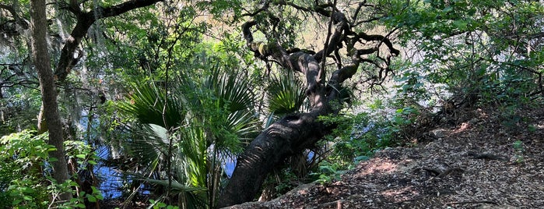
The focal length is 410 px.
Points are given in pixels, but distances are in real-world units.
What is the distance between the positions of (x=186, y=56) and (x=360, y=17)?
4.80m

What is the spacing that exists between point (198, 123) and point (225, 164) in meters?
0.98

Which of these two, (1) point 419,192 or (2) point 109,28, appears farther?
(2) point 109,28

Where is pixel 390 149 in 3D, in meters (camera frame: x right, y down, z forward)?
(1.31, 0.50, 4.48)

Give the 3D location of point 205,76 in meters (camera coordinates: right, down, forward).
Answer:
(-0.87, -0.37, 5.27)

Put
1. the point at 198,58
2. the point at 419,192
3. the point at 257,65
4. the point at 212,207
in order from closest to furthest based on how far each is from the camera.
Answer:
1. the point at 419,192
2. the point at 212,207
3. the point at 198,58
4. the point at 257,65

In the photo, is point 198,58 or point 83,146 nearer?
point 83,146

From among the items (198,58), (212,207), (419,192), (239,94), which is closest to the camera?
(419,192)

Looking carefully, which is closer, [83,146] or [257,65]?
[83,146]

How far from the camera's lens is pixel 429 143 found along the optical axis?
4.46 m

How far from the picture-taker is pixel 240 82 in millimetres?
5445

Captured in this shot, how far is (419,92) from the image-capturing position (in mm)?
4824

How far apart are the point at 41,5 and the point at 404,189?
3315 millimetres

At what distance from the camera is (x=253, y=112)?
18.8ft

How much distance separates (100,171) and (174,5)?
3.20m

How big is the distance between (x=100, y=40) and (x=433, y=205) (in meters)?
4.19

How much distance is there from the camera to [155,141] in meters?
4.80

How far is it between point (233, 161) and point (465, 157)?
2.66 meters

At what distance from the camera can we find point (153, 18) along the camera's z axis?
22.4 feet

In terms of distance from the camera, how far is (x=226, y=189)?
466 centimetres

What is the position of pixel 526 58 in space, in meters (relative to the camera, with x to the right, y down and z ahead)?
(2.85, -0.52, 4.54)

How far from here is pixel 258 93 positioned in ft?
25.4

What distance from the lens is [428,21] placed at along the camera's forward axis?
4.30 metres
